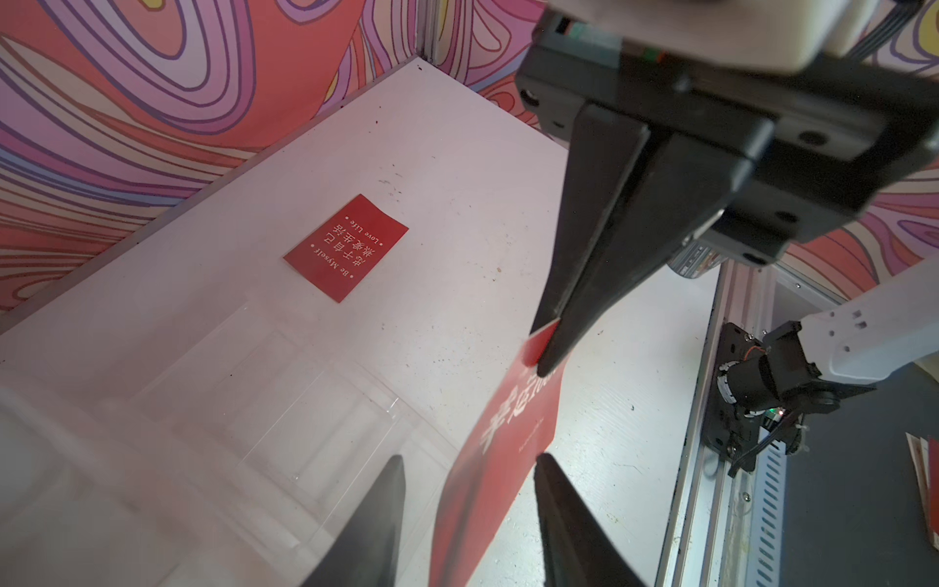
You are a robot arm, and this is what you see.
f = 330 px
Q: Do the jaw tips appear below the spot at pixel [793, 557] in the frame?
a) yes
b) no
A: b
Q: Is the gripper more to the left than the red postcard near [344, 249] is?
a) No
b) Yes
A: a
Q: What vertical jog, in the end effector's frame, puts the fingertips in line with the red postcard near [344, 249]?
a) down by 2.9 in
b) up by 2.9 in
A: a
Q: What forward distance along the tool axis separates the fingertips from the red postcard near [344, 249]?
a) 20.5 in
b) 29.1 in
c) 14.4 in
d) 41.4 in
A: c
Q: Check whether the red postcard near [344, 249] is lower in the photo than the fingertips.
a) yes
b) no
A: b
